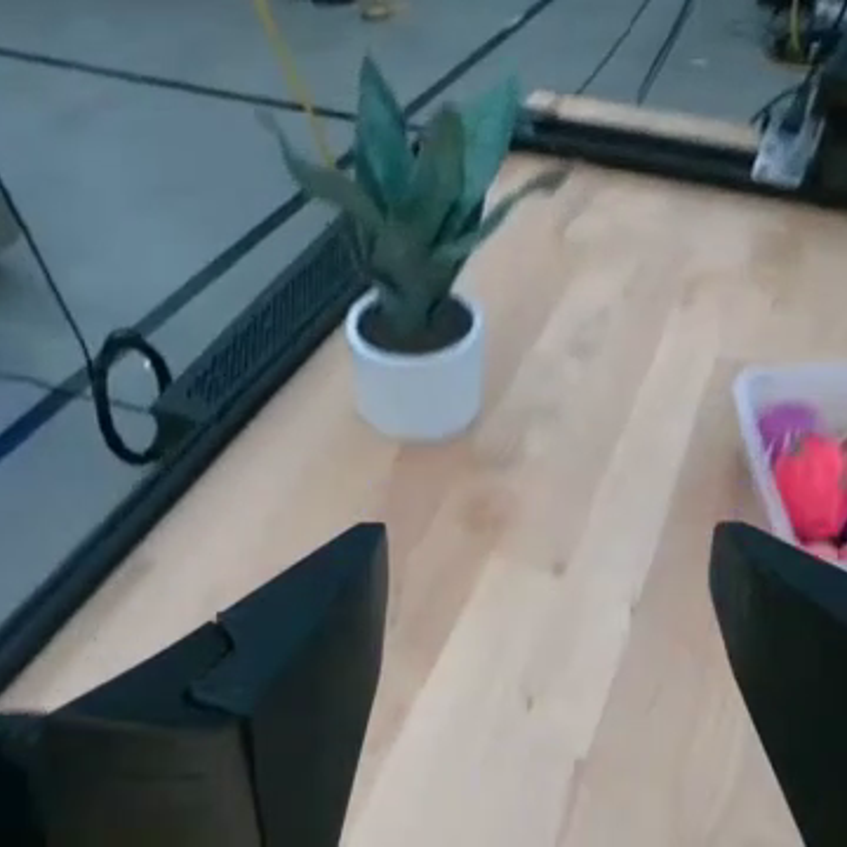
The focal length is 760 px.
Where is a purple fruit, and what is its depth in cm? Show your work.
Pixel: (791, 419)
Edges: (761, 440), (809, 408)
Apparent span = sqrt((809 - 761)^2 + (440 - 408)^2) = 58 px
True span: about 3.8 cm
Distance = focal length * true span / apparent span = 760 * 3.8 / 58 = 49.8 cm
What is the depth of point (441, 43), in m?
3.221
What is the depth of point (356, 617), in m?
0.087
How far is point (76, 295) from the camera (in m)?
2.017
